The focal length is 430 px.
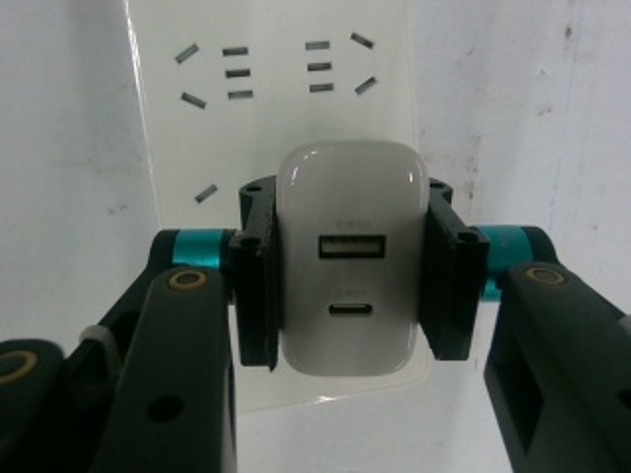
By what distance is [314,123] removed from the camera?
0.135m

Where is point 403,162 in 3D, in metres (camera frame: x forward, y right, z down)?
(0.089, 0.018, -0.015)

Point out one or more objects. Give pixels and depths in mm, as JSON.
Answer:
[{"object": "white charger", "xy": [346, 253], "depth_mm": 92}]

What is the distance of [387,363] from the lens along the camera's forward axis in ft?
0.323

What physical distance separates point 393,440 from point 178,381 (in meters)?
0.167

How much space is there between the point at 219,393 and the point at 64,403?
0.061ft

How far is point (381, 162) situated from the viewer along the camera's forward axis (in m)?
0.090

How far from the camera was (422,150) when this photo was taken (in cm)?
17.2

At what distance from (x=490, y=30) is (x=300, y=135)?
0.095m

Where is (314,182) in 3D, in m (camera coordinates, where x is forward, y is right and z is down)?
(0.091, 0.000, -0.011)

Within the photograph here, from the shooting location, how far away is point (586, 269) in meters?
0.193

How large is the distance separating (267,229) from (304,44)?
0.244 ft

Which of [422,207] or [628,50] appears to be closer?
[422,207]

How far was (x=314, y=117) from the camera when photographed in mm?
135

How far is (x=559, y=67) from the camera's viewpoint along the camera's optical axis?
0.176m

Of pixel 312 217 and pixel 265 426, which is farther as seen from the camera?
pixel 265 426

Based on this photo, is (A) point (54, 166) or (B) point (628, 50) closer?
(A) point (54, 166)

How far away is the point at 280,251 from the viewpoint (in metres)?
0.094
